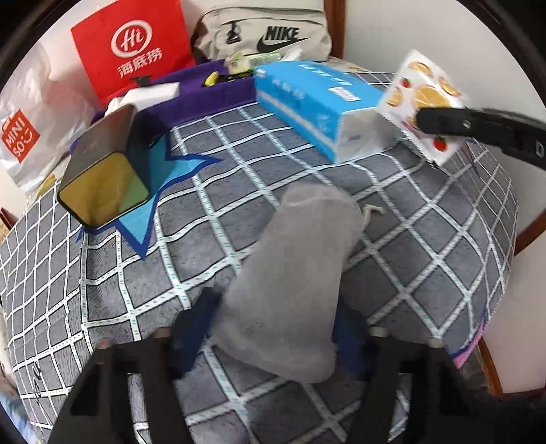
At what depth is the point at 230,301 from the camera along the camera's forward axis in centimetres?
11.3

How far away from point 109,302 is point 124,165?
0.341 ft

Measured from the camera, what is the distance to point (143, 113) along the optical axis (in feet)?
0.607

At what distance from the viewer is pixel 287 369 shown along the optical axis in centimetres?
9.4

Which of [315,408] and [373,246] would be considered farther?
[373,246]

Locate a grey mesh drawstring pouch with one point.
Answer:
(293, 273)

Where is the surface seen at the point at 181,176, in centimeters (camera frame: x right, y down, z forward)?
(-8.0, -5.5, 17.3)

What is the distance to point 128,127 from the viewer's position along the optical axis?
0.139 m

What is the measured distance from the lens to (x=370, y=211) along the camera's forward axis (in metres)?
0.146

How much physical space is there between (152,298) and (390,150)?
0.249 meters

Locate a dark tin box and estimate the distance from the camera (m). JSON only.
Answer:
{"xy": [102, 171], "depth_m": 0.118}

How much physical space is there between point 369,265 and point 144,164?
8.29 inches

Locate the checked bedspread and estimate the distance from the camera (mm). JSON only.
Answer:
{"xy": [427, 239], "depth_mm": 131}

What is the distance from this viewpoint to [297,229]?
0.120 metres

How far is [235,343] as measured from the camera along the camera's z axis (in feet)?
0.336

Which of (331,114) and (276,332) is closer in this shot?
(276,332)

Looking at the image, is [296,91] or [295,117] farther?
[295,117]

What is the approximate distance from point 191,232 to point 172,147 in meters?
0.123

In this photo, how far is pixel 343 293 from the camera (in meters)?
0.119

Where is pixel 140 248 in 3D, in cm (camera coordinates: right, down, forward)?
(-9.8, 0.8, 13.8)
